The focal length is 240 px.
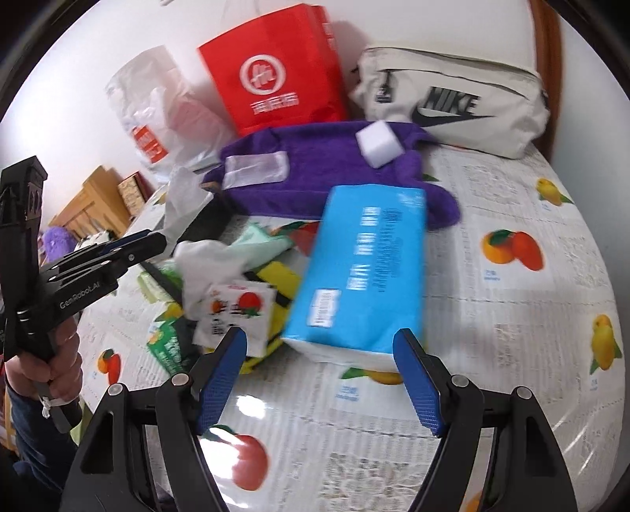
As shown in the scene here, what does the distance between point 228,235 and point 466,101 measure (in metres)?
0.413

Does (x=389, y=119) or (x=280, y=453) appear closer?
(x=280, y=453)

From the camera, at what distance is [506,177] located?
26.1cm

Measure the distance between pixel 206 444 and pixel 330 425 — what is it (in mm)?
120

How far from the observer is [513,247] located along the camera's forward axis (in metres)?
0.200

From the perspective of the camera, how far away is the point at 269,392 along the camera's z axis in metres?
0.183

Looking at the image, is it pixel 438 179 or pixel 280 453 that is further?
pixel 438 179

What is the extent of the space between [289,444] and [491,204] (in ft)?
1.094

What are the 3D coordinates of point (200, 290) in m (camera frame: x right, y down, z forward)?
(-0.112, 0.022, 0.207)

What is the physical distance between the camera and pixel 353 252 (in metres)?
0.174

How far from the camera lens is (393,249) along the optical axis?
6.59 inches

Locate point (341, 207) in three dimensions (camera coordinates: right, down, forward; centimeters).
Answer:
(1.8, -5.2, 20.8)

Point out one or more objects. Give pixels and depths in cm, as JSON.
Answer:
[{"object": "blue plastic-wrapped tissue pack", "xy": [362, 264], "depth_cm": 16.6}]

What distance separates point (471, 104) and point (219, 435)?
0.523 metres

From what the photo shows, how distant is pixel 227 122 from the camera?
0.459 metres

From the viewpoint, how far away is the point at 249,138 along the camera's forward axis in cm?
43.3

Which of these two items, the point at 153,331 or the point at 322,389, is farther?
the point at 153,331

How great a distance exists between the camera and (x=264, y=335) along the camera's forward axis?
0.184 meters
